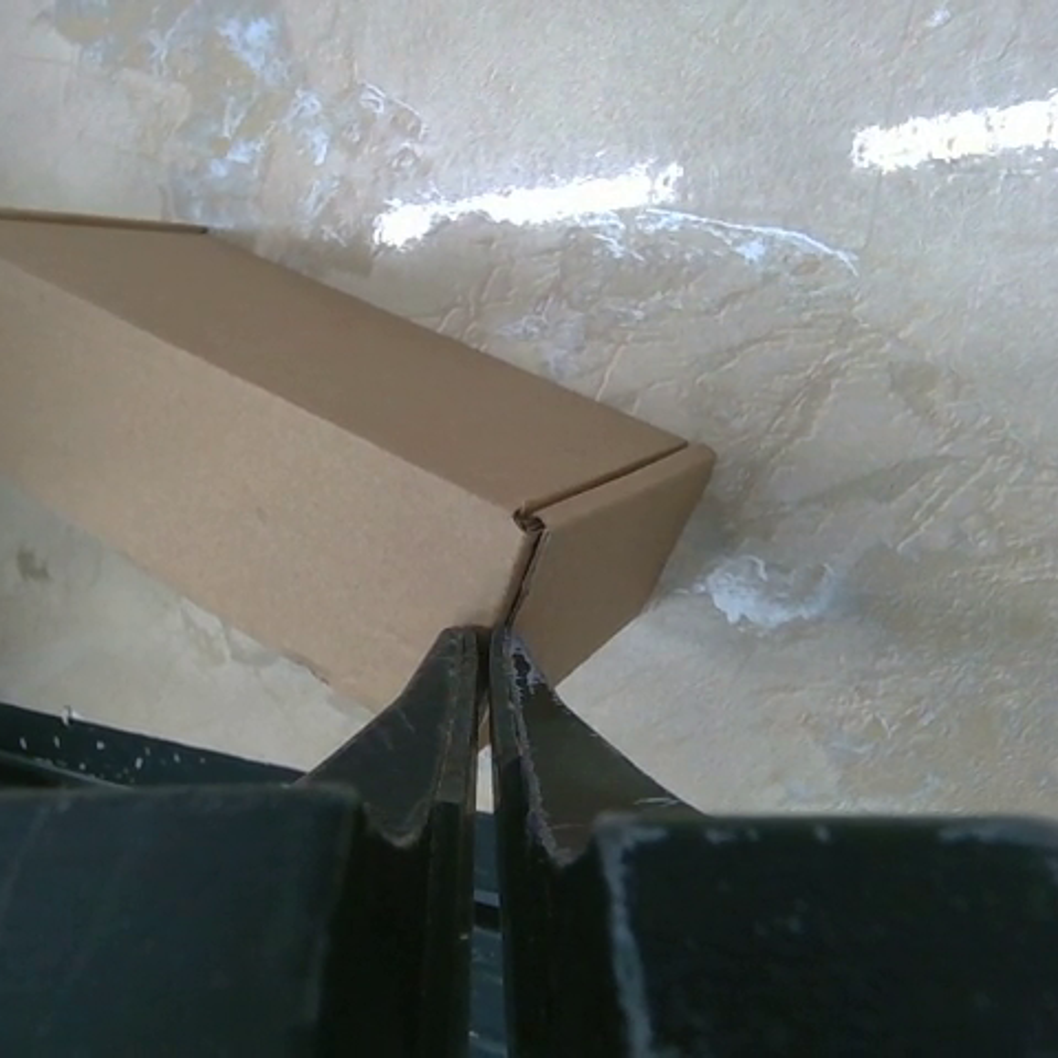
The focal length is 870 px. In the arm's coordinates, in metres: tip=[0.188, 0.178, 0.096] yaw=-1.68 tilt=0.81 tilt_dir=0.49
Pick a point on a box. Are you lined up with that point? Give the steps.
Box: at (351, 483)
Going straight down, the gripper lands at: (573, 595)
Offset right in the picture: about -0.024 m
Offset up in the picture: about 0.028 m
Picture right, in the arm's axes = (cos(yaw), sin(yaw)) = (cos(-1.68), sin(-1.68)) = (-0.109, -0.994)
Picture up, in the arm's axes = (-sin(yaw), cos(yaw)) = (0.994, -0.109)
Move = offset right * picture right + offset up * picture up = -0.024 * (-0.109, -0.994) + 0.028 * (0.994, -0.109) = (0.030, 0.021) m
Goal = tip + move = (0.188, 0.178) + (0.030, 0.021) = (0.218, 0.199) m
Distance to move = sqrt(0.030^2 + 0.021^2) = 0.037 m
Lined up (within 0.02 m)? 0.037 >= 0.02, so no
